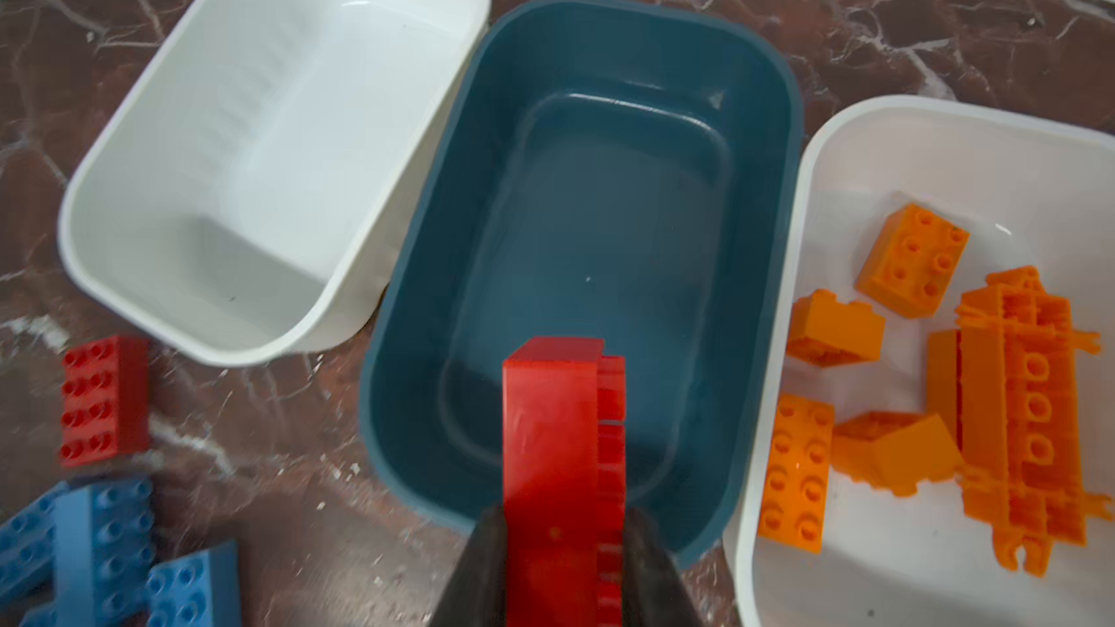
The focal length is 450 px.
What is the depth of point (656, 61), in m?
0.249
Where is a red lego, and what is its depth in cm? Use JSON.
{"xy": [560, 455], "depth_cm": 8.4}
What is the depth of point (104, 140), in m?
0.236
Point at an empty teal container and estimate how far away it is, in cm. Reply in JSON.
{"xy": [599, 202], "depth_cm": 27.1}
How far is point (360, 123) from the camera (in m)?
0.299
